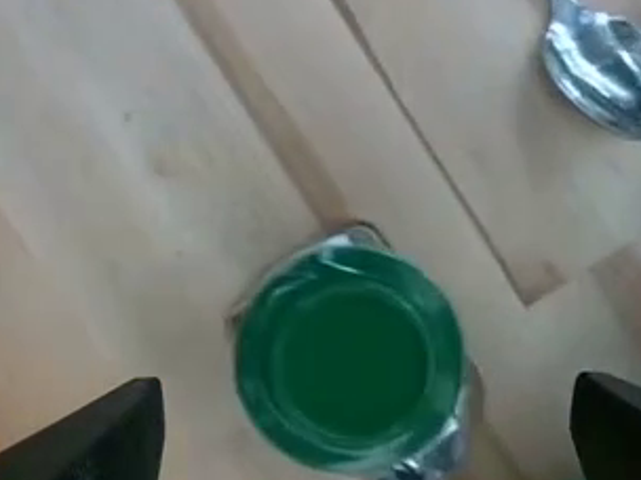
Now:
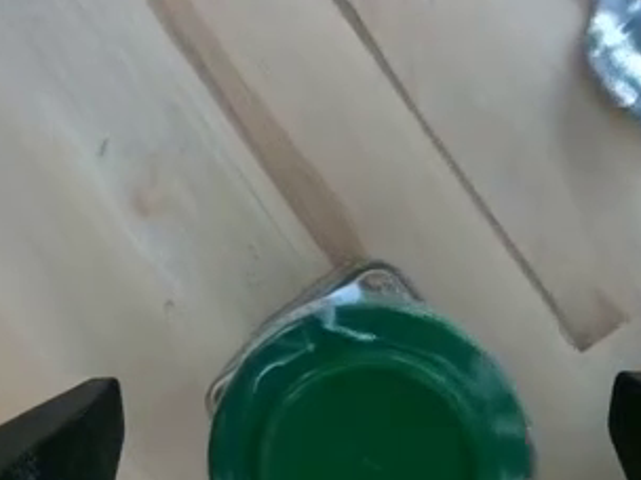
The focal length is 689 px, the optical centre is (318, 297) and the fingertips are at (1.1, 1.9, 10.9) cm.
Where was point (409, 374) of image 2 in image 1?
[385, 296]
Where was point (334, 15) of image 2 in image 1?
[331, 13]
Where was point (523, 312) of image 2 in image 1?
[479, 268]
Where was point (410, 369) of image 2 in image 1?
[388, 298]
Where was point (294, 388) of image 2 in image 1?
[301, 304]
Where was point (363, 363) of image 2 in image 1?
[353, 289]
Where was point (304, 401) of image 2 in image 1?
[309, 314]
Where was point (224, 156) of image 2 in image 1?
[232, 129]
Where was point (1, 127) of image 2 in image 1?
[38, 96]
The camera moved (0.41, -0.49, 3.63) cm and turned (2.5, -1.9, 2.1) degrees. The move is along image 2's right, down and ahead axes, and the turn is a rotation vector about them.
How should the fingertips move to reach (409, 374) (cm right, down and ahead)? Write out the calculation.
Same point in image 1: (385, 296)
Lens distortion: small
Corrected for the turn = (385, 296) rotated by (-2.5, 1.9, -2.1) degrees = (409, 323)
Disparity in y = 323 - 374 = -51 px
Pixels from centre = 323 - 297 = 26 px
Depth = (focal length * move down - pixels from centre * move ahead) / disparity = (689 * (-0.49) - 26 * 3.63) / (-51) = (-337.61 - 94.38) / (-51) = -431.99 / (-51) = 8.5 cm
Right of the camera = (x - centre x) * depth / focal length = (409 - 318) * 8.5 / 689 = 1.1 cm
Down from the camera = (y - centre y) * depth / focal length = (374 - 297) * 8.5 / 689 = 0.9 cm
From the fingertips = (right, down, depth) - fingertips = (1.1, 0.9, 8.5) - (1.1, 1.9, 10.9) = (0.0, -1.0, -2.4) cm
Is that point where the fingertips would close? maybe
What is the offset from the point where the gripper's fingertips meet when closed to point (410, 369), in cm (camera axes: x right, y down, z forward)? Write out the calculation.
Same point in image 1: (388, 298)
Lens distortion: small
Corrected for the turn = (388, 298) rotated by (-2.5, 1.9, -2.1) degrees = (412, 325)
Disparity in y = 325 - 369 = -44 px
Pixels from centre = 325 - 297 = 28 px
Depth = (focal length * move down - pixels from centre * move ahead) / disparity = (689 * (-0.49) - 28 * 3.63) / (-44) = (-337.61 - 101.64) / (-44) = -439.25 / (-44) = 10.0 cm
Right of the camera = (x - centre x) * depth / focal length = (410 - 318) * 10.0 / 689 = 1.3 cm
Down from the camera = (y - centre y) * depth / focal length = (369 - 297) * 10.0 / 689 = 1.0 cm
From the fingertips = (right, down, depth) - fingertips = (1.3, 1.0, 10.0) - (1.1, 1.9, 10.9) = (0.2, -0.9, -0.9) cm
Is that point where the fingertips would close? maybe
